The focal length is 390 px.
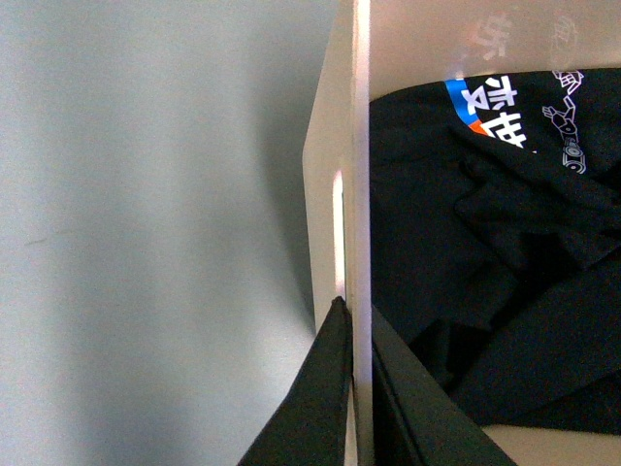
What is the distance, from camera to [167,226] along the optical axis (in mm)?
327

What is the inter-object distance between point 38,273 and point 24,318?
0.038 m

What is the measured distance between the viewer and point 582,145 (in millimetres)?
284

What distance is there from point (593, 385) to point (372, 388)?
0.273 metres

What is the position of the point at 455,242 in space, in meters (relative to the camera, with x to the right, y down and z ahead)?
(0.108, 0.003, 0.288)

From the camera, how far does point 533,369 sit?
0.263 m

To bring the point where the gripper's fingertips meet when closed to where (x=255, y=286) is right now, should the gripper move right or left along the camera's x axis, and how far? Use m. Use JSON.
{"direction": "left", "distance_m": 0.056}

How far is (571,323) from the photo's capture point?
0.271 metres

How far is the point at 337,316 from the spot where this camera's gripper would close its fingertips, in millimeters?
16

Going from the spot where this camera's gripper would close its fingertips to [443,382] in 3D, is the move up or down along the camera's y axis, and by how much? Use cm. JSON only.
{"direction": "down", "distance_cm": 8.2}

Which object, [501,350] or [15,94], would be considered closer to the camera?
[501,350]

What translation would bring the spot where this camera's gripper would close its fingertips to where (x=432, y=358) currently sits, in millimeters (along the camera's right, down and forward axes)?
(77, 67, 175)

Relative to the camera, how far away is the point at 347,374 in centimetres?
7.2

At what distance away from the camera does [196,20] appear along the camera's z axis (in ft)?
1.134

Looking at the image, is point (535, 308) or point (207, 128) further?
point (207, 128)

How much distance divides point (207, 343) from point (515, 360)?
234 mm

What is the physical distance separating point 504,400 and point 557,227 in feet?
0.421

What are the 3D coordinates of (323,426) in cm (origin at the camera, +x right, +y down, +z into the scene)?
(0.2, 2.9, 6.0)

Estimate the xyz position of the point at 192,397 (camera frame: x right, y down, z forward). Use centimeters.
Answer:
(-9.7, 13.0, 31.7)

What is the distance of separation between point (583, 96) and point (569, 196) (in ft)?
0.246

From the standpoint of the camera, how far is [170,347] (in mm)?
319

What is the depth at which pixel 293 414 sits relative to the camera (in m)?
0.062

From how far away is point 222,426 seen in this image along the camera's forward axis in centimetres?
31.6

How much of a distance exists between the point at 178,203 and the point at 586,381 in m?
0.333
